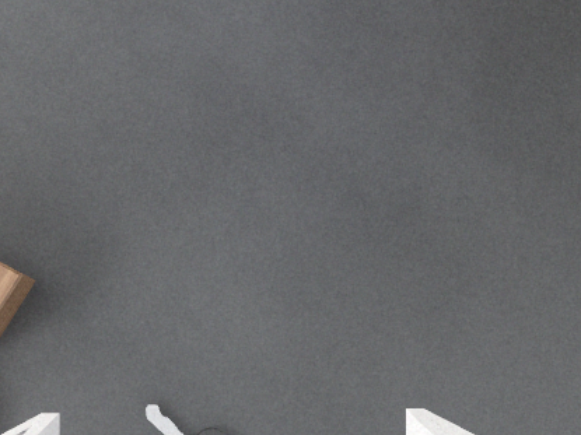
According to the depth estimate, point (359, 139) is 30 cm from the camera.
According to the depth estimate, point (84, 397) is 24 cm from the camera.
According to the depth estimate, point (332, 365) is 27 cm from the camera.
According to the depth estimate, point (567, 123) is 34 cm from the camera.
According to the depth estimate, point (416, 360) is 28 cm from the camera.
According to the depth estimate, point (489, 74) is 33 cm from the camera.
